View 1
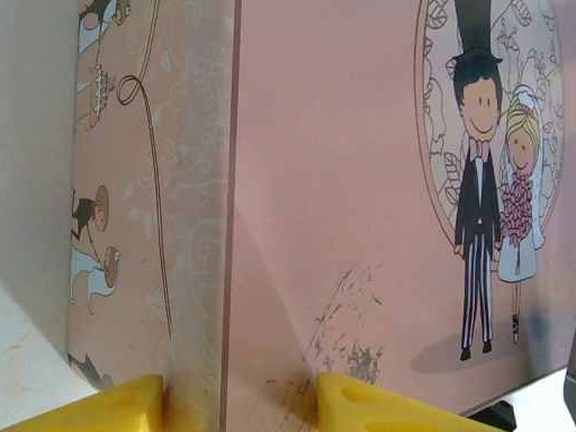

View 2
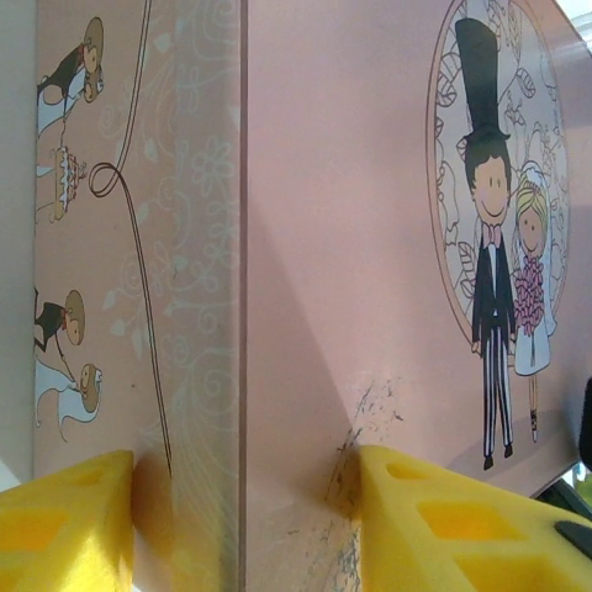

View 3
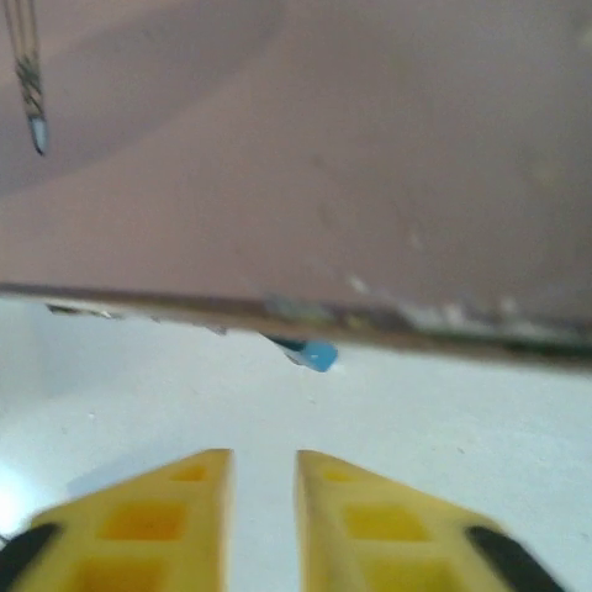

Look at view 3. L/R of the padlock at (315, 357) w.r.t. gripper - right
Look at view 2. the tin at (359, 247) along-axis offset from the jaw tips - 2.1 cm
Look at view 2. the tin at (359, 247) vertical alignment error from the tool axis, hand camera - 3.9 cm up
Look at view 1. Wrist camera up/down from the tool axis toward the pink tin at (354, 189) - up
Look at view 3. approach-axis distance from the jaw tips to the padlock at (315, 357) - 4.7 cm
